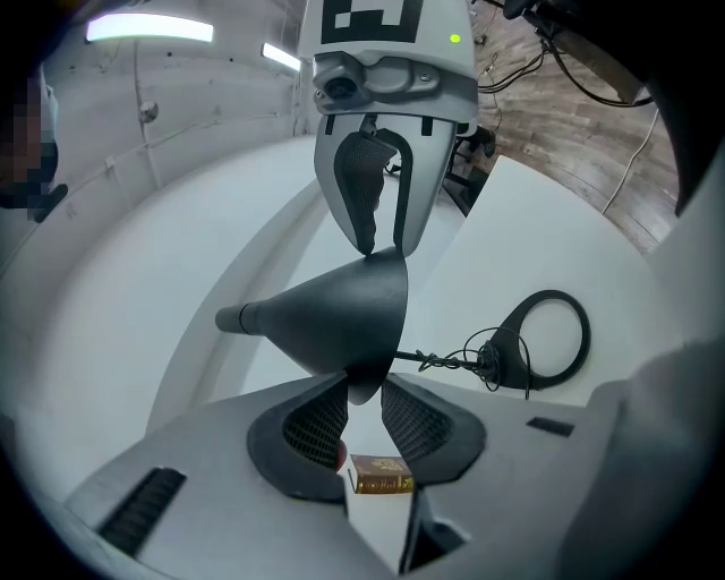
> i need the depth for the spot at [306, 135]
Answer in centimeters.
Estimated at 299.0 cm.
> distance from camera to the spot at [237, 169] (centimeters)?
The camera is 113.8 cm from the spot at [237, 169].
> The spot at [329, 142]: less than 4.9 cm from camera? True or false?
False.
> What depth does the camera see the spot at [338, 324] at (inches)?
It's about 4.6 in away.
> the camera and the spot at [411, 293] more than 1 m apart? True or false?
False.
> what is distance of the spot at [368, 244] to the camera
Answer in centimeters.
Approximately 13.7 cm.
